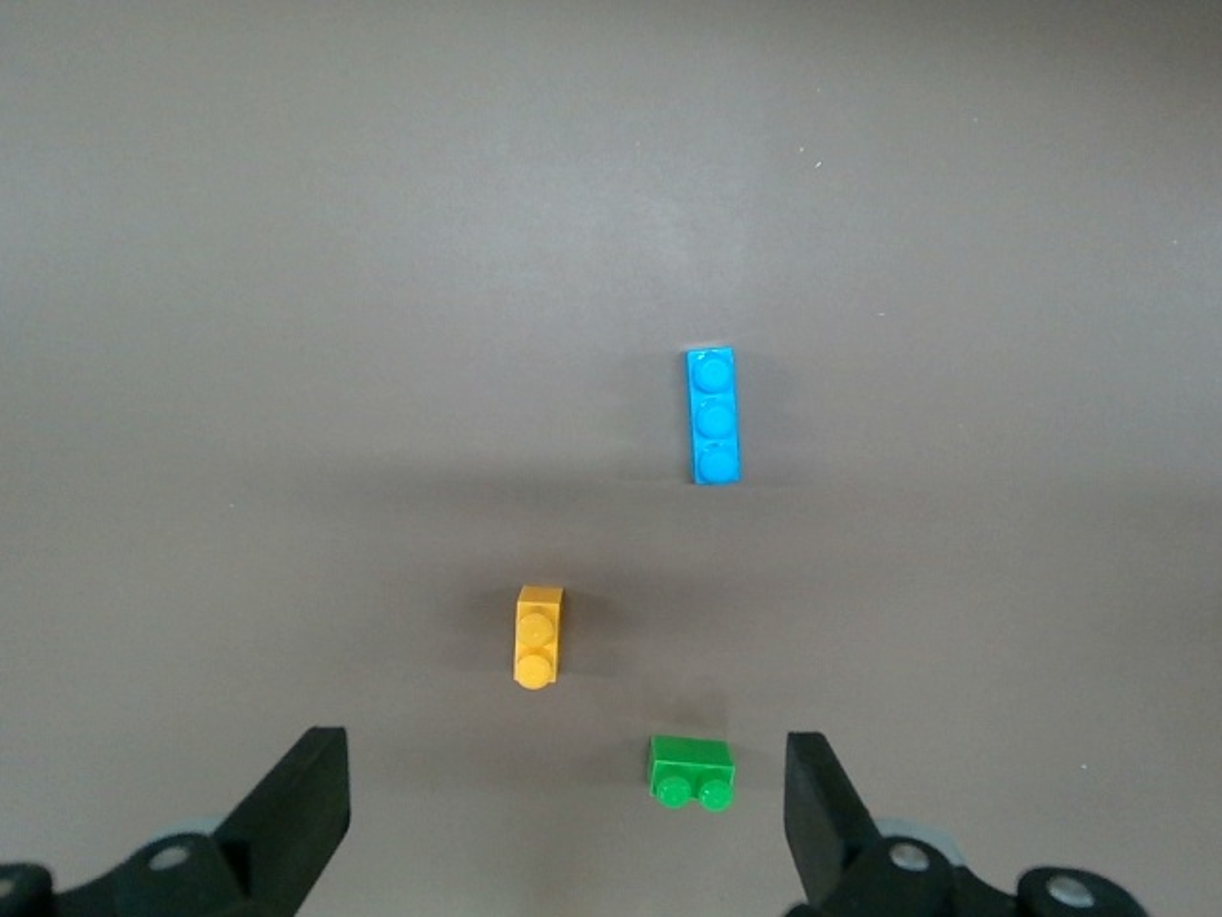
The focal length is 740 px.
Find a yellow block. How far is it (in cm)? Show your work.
Position in the image: (537, 639)
Opposite edges: (533, 688), (540, 587)
Size in pixels = √((540 - 533)² + (688 - 587)²) = 101 px
Actual size ≈ 7.4 cm
Depth = focal length × actual size / size in pixels = 740 × 7.4 / 101 = 54.2 cm
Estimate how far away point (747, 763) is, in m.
0.606
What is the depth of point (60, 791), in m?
0.599
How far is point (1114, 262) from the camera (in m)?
0.541
